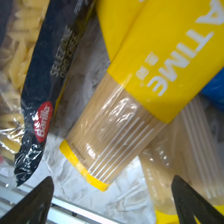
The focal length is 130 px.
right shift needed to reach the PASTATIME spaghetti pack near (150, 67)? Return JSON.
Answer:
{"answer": true}
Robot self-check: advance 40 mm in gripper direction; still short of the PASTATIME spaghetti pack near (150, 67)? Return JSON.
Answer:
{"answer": true}
